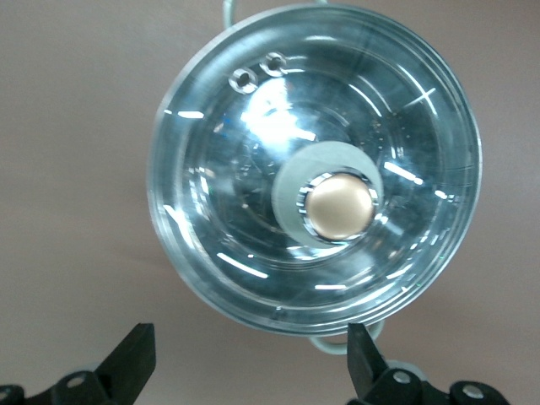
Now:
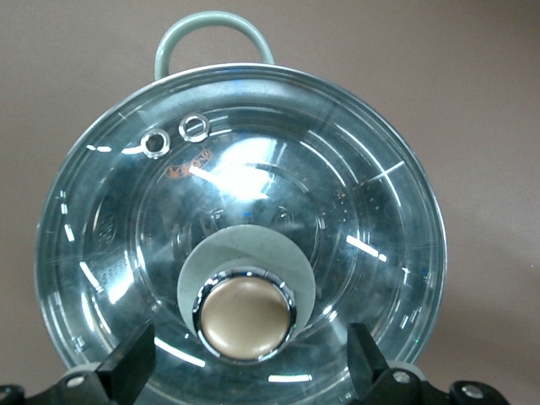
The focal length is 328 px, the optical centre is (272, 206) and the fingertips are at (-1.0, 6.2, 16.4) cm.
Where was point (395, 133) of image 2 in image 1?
[433, 52]
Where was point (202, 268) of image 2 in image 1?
[295, 178]
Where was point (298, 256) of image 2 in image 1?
[368, 163]
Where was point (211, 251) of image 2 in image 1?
[300, 164]
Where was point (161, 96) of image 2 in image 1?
[244, 38]
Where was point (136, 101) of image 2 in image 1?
[225, 42]
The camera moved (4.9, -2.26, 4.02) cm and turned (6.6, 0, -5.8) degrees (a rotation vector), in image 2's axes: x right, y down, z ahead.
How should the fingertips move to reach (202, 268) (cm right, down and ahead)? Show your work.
Same point in image 1: (295, 178)
Lens distortion: small
Corrected for the turn = (295, 178) rotated by (-6.6, 0, 5.8) degrees = (296, 218)
Shift in x = 296 - 202 = 94 px
Pixels from centre = 296 - 272 = 24 px
Depth = (focal length · move right - pixels from centre · move ahead) / shift = (328 · 4.9 - 24 · 4.02) / 94 = (1607.2 - 96.48) / 94 = 1510.72 / 94 = 16.1 cm
Right of the camera = (x - centre x) · depth / focal length = (202 - 272) · 16.1 / 328 = -3.4 cm
Down from the camera = (y - centre y) · depth / focal length = (268 - 206) · 16.1 / 328 = 3.0 cm
Offset = (right, down, depth) - fingertips = (-3.4, 3.0, 16.1) - (-1.0, 6.2, 16.4) = (-2.4, -3.2, -0.3) cm
Would the fingertips close on that exact spot? no
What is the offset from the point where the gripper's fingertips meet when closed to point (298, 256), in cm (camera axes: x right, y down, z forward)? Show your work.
Same point in image 1: (368, 163)
Lens distortion: small
Corrected for the turn = (368, 163) rotated by (-6.6, 0, 5.8) degrees = (369, 211)
Shift in x = 369 - 298 = 71 px
Pixels from centre = 369 - 272 = 97 px
Depth = (focal length · move right - pixels from centre · move ahead) / shift = (328 · 4.9 - 97 · 4.02) / 71 = (1607.2 - 389.94) / 71 = 1217.26 / 71 = 17.1 cm
Right of the camera = (x - centre x) · depth / focal length = (298 - 272) · 17.1 / 328 = 1.4 cm
Down from the camera = (y - centre y) · depth / focal length = (256 - 206) · 17.1 / 328 = 2.6 cm
Offset = (right, down, depth) - fingertips = (1.4, 2.6, 17.1) - (-1.0, 6.2, 16.4) = (2.4, -3.6, 0.7) cm
Would the fingertips close on that exact spot? no
